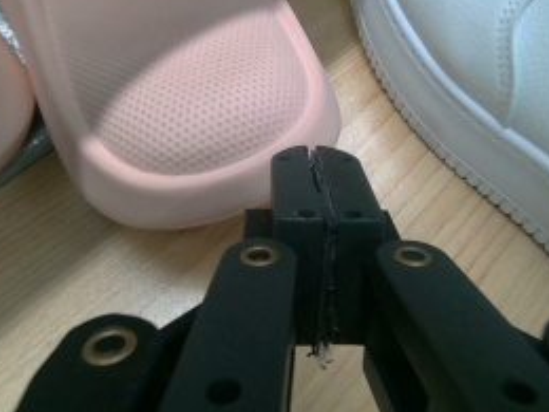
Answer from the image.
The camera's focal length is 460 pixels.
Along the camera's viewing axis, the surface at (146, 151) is 12.1 cm out.
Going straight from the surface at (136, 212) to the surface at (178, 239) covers 3.6 cm.
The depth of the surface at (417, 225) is 16.4 cm.
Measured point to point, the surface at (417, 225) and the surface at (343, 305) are 9.0 cm apart.
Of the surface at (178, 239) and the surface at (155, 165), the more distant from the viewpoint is the surface at (178, 239).
